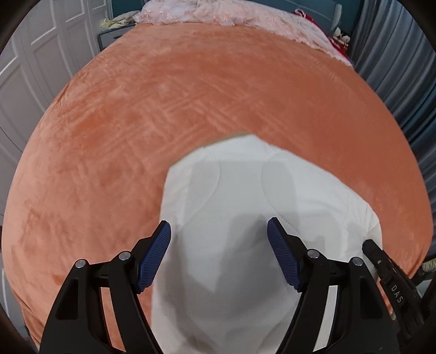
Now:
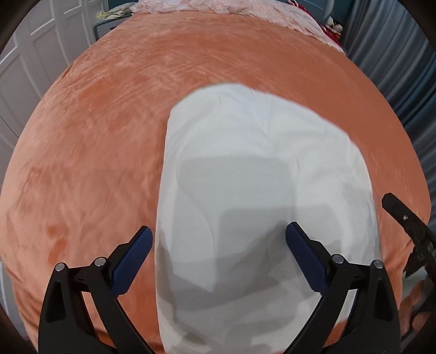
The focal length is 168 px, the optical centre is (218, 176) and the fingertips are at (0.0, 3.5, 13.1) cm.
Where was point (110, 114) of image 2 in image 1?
[101, 163]
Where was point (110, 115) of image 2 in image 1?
[101, 165]
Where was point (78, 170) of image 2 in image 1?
[74, 226]
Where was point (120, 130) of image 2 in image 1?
[112, 185]
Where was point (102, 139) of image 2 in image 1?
[94, 194]
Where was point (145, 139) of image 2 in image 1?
[137, 202]
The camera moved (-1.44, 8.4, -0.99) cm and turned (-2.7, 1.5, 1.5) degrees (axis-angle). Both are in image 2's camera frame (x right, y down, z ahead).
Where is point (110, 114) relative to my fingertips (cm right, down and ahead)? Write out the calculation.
Same point in image 1: (101, 163)
Lens distortion: too large to triangulate
Estimated depth ≈ 24.2 cm
Right of the camera ≈ -19.5 cm
Down from the camera ≈ -11.2 cm
From the fingertips = (right, down, depth) - fingertips = (-19.5, -11.2, 24.2) - (0.0, 3.5, 13.1) = (-19.5, -14.7, 11.1) cm
Would the fingertips close on that exact spot? no
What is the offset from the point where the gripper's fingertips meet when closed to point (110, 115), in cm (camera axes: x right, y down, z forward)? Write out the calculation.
Same point in image 1: (101, 165)
Lens distortion: too large to triangulate
Estimated depth ≈ 24.1 cm
Right of the camera ≈ -19.4 cm
Down from the camera ≈ -10.9 cm
From the fingertips = (right, down, depth) - fingertips = (-19.4, -10.9, 24.1) - (0.0, 3.5, 13.1) = (-19.4, -14.4, 11.0) cm
Would the fingertips close on that exact spot? no
